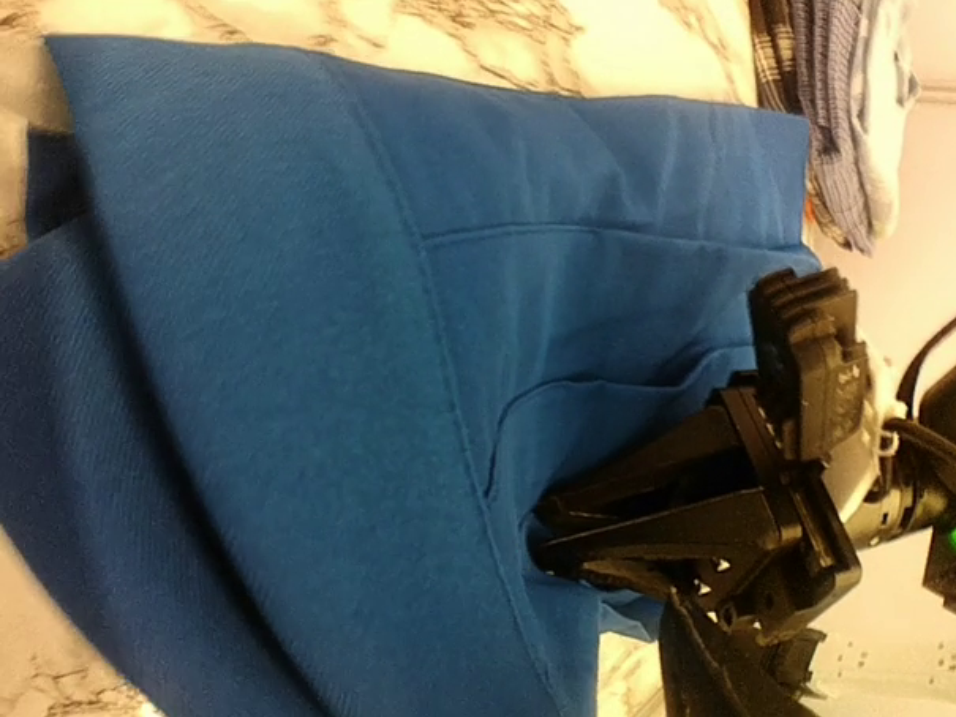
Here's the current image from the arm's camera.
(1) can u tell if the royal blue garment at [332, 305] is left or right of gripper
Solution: Left.
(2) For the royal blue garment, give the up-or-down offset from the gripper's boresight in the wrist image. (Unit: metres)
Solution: Up: 0.056 m.
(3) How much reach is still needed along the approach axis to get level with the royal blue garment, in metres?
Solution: 0.026 m.
